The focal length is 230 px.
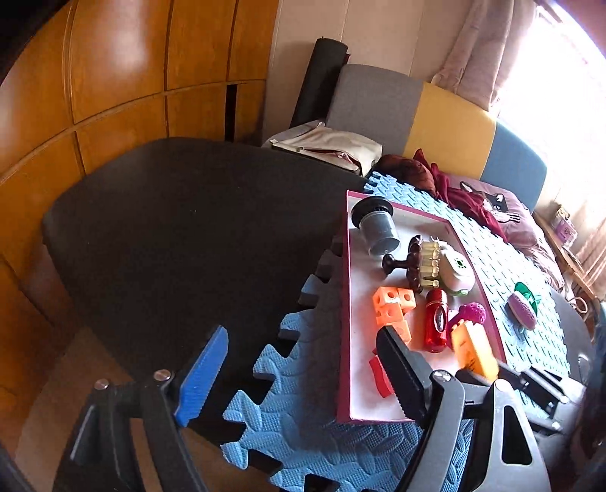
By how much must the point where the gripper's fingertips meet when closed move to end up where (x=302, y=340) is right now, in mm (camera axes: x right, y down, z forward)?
(2, 32, 66)

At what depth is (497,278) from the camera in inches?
12.08

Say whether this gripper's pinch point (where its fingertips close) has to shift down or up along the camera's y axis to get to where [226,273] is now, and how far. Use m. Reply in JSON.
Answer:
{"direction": "up", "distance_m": 0.025}

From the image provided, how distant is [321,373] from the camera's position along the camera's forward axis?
0.177 meters

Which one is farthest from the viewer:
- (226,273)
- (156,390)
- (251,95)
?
(251,95)

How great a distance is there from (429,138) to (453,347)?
95.4 centimetres

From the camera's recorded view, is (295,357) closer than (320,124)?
Yes

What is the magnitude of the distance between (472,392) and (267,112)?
5.214 ft

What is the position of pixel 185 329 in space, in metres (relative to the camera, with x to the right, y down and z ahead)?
(-0.108, 0.061, 0.193)

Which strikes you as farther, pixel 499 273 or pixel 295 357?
pixel 499 273

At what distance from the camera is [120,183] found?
0.384 meters

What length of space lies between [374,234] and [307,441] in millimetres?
219

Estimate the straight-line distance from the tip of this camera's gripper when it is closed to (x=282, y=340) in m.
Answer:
0.079

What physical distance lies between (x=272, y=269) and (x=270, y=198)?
6.24 inches

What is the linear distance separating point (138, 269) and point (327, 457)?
0.918 feet

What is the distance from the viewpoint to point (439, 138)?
0.758 m

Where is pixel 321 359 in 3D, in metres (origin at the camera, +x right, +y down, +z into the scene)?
(0.017, 0.081, 0.186)

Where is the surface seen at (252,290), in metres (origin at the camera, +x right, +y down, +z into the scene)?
(-0.049, 0.026, 0.235)

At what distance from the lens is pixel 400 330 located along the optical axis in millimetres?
187

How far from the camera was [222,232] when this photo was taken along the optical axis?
29.7 cm

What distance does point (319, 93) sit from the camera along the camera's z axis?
35.58 inches

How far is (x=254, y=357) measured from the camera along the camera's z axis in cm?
18.4

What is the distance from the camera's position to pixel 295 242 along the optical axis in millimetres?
295

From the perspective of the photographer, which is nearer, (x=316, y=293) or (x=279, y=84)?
(x=316, y=293)

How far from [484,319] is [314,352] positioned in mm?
183

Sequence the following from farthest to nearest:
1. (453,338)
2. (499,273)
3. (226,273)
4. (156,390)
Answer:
(499,273) > (226,273) > (453,338) > (156,390)

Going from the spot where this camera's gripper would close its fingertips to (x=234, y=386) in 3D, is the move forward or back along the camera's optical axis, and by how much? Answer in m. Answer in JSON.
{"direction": "forward", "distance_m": 0.033}
